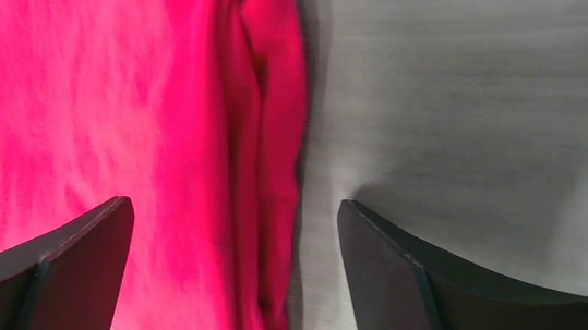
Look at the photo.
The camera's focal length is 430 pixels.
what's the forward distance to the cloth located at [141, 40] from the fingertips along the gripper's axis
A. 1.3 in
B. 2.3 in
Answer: B
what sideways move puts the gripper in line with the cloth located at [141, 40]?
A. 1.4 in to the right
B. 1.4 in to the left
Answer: B
